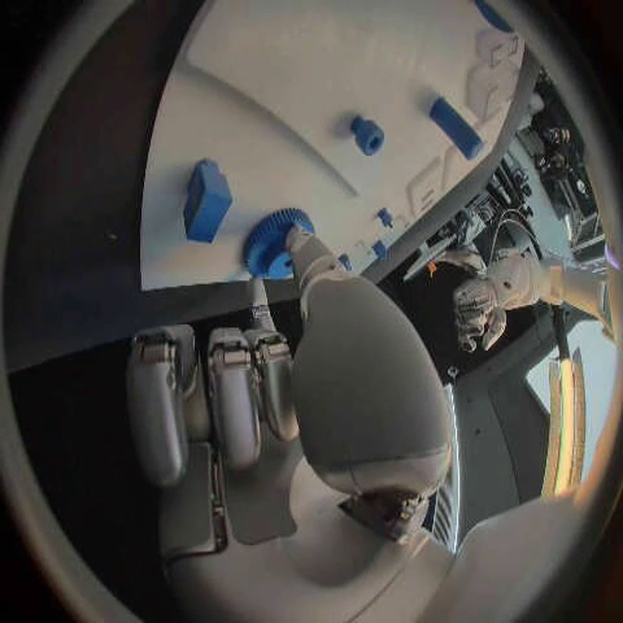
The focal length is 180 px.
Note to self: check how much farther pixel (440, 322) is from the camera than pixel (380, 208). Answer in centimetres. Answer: 192.9
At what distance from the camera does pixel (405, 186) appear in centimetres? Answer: 16.7
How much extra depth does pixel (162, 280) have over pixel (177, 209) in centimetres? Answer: 2.9
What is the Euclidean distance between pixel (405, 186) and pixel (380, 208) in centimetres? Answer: 3.8
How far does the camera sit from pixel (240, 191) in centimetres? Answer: 8.6
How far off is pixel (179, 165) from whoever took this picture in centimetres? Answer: 5.6
